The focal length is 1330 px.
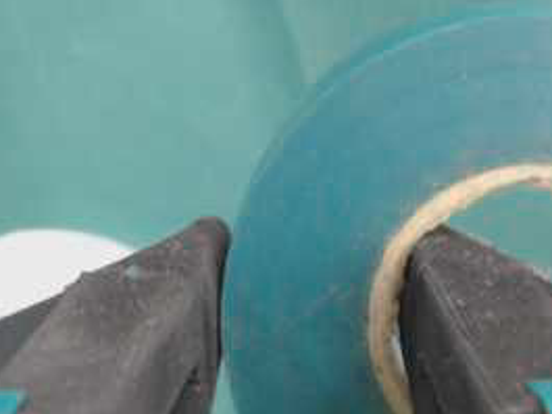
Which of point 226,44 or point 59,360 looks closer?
point 59,360

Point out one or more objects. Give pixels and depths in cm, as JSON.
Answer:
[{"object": "teal tape", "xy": [525, 92], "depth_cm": 13.3}]

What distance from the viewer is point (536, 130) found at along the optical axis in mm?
133

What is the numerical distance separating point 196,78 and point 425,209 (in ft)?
0.737

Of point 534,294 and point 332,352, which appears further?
point 332,352

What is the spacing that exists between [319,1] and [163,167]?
0.061 metres

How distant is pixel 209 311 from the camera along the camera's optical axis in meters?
0.139

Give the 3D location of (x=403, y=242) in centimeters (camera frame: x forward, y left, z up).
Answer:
(13.8, -1.3, -0.4)

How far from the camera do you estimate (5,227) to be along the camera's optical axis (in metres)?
0.360

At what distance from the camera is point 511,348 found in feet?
0.342

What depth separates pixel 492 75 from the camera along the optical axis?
13.2 centimetres

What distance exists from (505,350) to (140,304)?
37 mm

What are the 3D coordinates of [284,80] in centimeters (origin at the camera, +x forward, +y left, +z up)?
(35.3, -0.2, 3.4)

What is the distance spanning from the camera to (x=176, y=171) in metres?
0.355

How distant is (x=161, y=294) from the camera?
12.7cm

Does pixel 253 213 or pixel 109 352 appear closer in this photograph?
pixel 109 352

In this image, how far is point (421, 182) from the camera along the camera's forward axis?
13.6cm
